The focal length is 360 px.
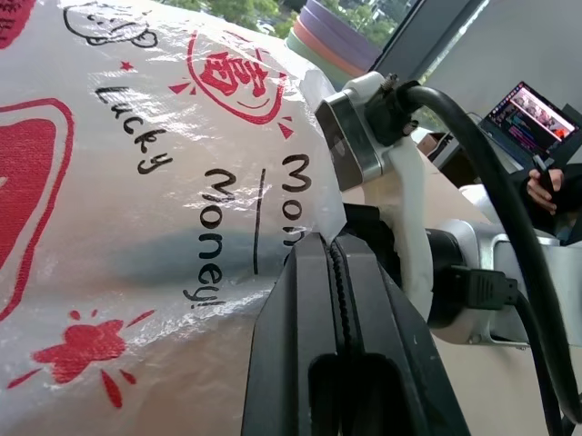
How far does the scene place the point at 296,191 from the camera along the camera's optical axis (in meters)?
0.12

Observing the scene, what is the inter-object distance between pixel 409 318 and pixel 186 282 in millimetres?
56

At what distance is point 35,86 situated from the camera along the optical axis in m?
0.11

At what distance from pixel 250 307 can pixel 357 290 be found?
0.04m

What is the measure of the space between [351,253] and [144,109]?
78mm

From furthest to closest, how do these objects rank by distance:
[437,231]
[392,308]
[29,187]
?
[437,231] → [29,187] → [392,308]

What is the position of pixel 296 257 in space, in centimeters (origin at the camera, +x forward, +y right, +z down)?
(9.1, 0.1, 1.0)

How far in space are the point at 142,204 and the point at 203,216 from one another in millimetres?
17

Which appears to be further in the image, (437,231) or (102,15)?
(437,231)

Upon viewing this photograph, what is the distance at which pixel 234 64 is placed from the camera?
0.373 ft

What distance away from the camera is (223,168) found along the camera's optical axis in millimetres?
108

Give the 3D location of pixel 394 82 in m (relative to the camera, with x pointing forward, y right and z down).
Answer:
(0.117, 0.034, -0.045)

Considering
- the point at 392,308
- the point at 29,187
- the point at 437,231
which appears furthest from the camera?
the point at 437,231

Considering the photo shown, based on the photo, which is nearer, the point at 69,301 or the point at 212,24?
the point at 69,301

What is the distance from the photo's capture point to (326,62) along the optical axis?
1.506 feet

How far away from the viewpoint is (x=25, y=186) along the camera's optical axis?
3.78 inches

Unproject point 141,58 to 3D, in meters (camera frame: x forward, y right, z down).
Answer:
(0.119, -0.050, -0.054)

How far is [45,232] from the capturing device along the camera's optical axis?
9.2cm

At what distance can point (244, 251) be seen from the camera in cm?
10.2

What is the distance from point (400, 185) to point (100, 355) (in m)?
0.10

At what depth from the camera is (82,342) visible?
0.08m

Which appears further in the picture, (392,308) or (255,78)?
(255,78)

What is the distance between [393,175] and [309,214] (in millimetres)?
34
